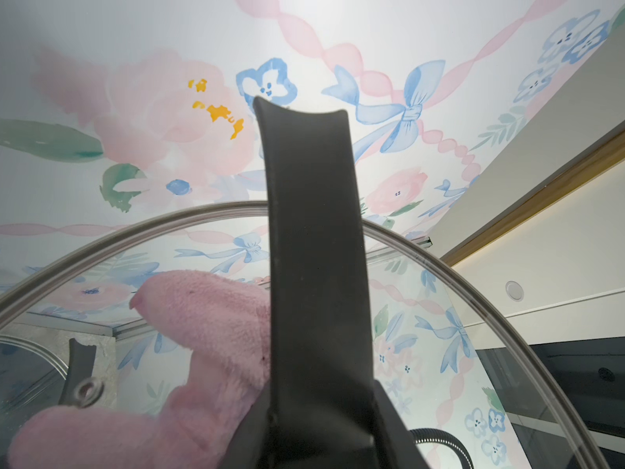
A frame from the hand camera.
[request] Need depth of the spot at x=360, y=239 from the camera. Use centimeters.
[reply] Around 9.0 cm.
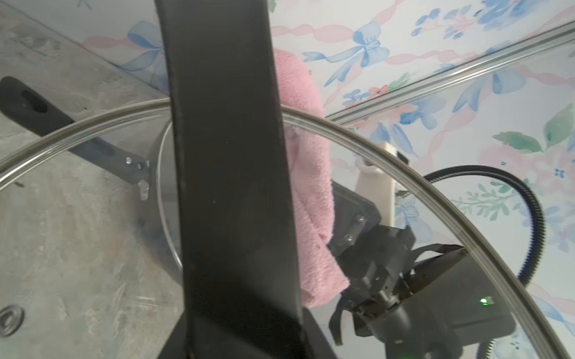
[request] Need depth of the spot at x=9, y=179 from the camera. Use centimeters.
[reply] Around 11.6 cm.
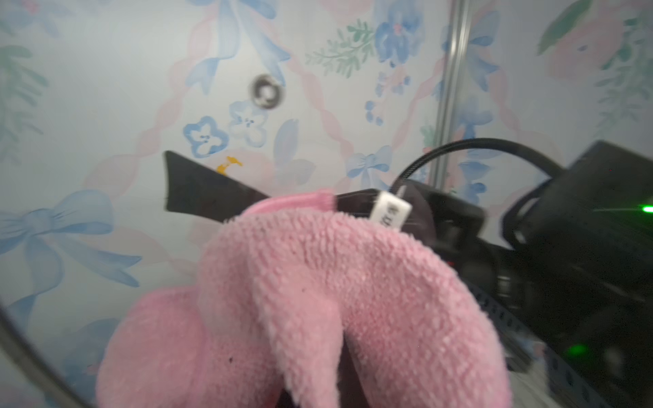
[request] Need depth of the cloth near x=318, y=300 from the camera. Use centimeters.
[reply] Around 6.7 cm.
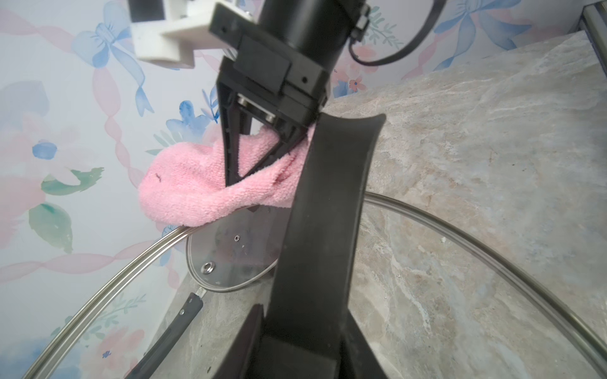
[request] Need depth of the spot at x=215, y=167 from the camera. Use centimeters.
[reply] Around 17.3 cm.
